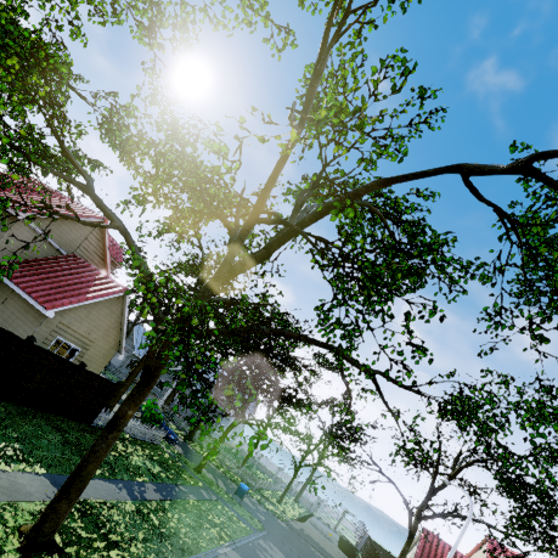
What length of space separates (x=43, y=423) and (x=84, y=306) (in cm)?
730

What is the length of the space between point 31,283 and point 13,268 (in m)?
15.9

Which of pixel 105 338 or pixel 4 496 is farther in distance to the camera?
pixel 105 338

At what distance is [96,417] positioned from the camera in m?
17.3

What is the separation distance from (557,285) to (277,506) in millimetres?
36417

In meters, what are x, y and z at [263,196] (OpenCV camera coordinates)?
(-0.39, -1.73, 8.67)

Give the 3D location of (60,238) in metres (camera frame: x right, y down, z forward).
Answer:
(-13.00, -2.32, 22.10)

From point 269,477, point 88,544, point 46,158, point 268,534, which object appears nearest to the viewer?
point 88,544

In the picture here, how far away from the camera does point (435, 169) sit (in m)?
7.64

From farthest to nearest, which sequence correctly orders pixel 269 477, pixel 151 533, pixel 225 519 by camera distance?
pixel 269 477, pixel 225 519, pixel 151 533

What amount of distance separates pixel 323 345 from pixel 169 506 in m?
11.4

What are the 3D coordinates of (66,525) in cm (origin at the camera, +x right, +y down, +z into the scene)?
(-525, 609, 847)

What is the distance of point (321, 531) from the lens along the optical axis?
135ft

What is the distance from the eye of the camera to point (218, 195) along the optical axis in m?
10.7

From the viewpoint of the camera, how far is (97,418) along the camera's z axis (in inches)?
734

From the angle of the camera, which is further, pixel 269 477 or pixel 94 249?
pixel 269 477

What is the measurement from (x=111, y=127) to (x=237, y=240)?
50.0 ft

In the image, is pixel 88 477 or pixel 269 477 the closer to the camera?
pixel 88 477

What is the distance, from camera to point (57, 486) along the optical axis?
395 inches

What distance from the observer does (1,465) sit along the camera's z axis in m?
8.89

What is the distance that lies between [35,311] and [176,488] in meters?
11.2

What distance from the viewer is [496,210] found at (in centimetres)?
690

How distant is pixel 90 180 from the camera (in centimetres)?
747
